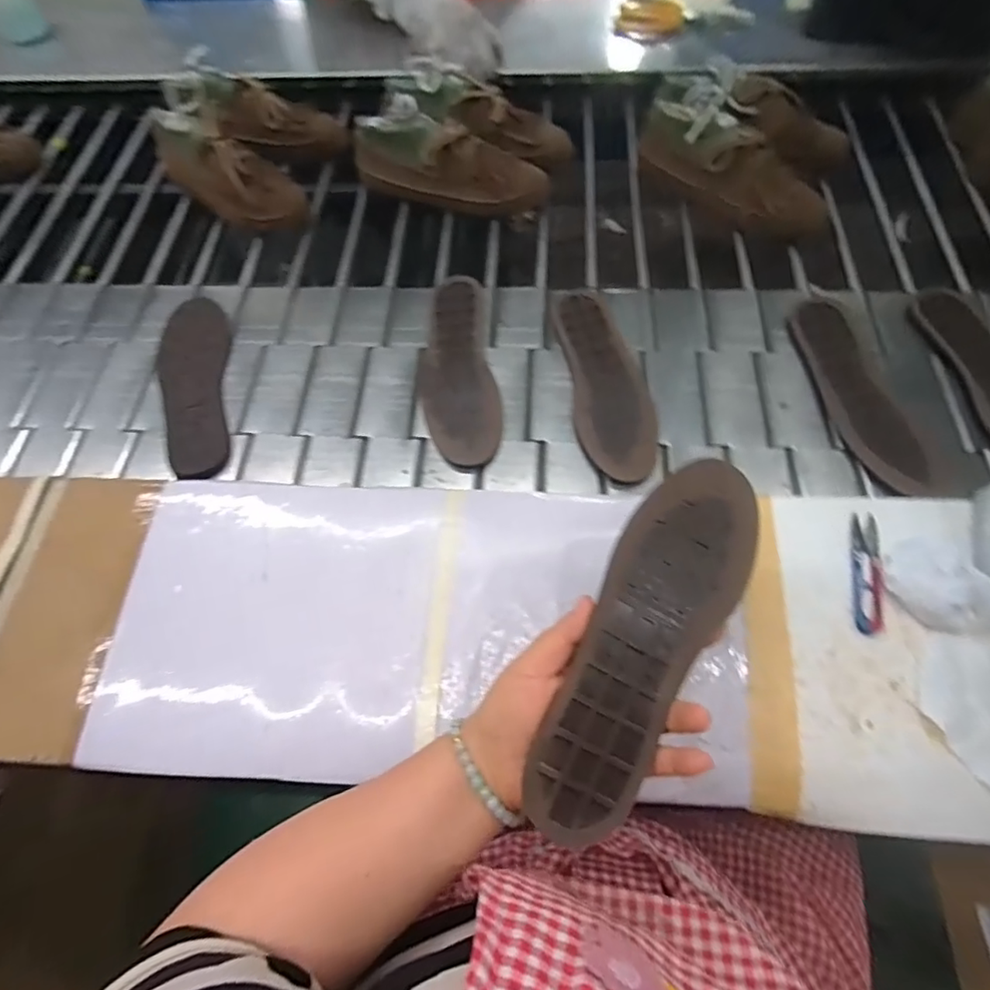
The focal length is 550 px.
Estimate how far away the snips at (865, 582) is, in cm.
45.6
